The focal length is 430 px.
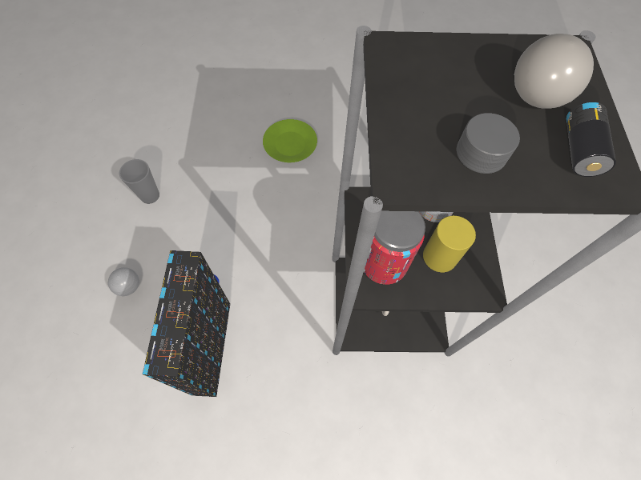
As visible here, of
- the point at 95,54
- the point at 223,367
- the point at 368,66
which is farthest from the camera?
the point at 95,54

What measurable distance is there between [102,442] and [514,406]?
0.87 m

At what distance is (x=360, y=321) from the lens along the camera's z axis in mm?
983

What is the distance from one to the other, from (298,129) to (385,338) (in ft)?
2.09

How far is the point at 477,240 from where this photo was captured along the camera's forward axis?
0.72 metres

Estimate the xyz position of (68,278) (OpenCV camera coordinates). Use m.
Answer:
(-0.607, 0.094, 1.027)

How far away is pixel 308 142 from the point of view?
47.64 inches

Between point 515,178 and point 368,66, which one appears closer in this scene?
point 515,178

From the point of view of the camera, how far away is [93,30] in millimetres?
1407

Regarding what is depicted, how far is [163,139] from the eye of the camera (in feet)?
3.98

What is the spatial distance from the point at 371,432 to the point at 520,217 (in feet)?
2.19

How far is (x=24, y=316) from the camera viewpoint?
0.98 m

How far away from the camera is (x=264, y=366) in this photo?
945mm

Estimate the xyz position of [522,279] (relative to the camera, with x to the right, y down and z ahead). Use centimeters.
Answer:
(49.7, 9.7, 104.7)

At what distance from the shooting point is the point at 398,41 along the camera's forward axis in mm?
472

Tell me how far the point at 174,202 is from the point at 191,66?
501 mm

